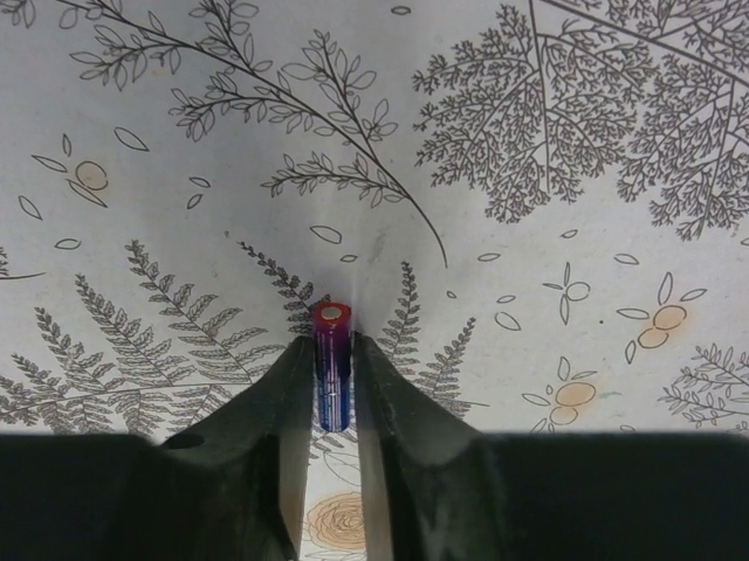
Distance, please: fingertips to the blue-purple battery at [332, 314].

1.2 centimeters

